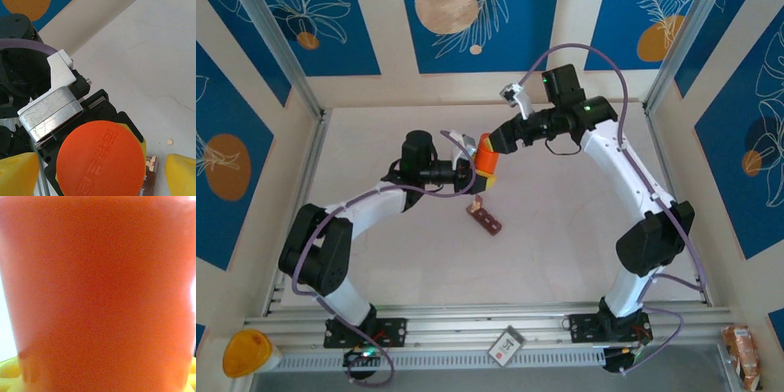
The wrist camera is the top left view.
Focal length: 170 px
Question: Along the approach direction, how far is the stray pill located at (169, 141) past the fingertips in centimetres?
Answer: About 21.9 centimetres.

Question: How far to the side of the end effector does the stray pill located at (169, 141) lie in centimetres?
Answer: 15.2 centimetres right.

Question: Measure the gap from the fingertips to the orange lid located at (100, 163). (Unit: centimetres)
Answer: About 0.8 centimetres.

